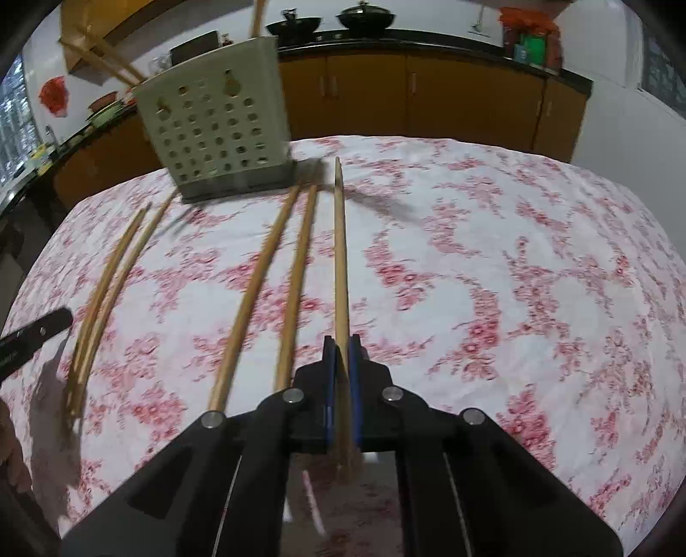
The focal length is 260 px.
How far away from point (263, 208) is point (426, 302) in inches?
6.24

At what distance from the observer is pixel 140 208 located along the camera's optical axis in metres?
0.26

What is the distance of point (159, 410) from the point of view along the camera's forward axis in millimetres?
112

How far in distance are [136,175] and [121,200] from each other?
1705 mm

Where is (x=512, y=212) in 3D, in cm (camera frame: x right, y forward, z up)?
(15.7, 19.9, 6.1)

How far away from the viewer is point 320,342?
137mm

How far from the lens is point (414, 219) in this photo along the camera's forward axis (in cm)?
19.5

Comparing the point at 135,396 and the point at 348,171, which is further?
the point at 348,171

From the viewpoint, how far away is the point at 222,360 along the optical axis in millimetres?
130

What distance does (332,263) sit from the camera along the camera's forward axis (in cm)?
17.2

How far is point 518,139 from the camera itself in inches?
43.79

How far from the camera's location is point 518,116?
100.2 centimetres

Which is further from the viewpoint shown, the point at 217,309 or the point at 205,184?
the point at 205,184

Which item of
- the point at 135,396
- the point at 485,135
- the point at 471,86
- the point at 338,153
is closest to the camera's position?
the point at 135,396

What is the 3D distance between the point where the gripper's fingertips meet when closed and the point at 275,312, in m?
0.05

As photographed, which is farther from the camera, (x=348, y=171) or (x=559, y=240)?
(x=348, y=171)

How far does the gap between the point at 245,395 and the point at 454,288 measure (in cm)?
13.4

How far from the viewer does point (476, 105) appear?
1015 millimetres

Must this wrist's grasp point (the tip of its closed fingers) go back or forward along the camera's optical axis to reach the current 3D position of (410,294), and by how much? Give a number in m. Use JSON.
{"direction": "forward", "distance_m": 0.022}

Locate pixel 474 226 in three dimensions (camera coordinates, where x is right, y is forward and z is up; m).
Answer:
(0.106, 0.188, 0.042)

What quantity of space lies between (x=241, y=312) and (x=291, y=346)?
40 mm

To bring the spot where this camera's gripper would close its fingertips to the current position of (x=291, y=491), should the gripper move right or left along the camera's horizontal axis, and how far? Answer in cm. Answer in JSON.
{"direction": "left", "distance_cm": 2.4}

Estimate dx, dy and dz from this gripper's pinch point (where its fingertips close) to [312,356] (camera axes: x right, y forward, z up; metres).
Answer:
(-0.016, 0.002, -0.003)

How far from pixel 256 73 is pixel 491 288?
0.752 feet

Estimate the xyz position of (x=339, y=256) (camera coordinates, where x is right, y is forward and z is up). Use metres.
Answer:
(-0.001, 0.171, 0.015)

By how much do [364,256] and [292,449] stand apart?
13.0 centimetres

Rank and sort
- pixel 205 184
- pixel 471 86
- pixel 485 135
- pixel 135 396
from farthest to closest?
1. pixel 485 135
2. pixel 471 86
3. pixel 205 184
4. pixel 135 396
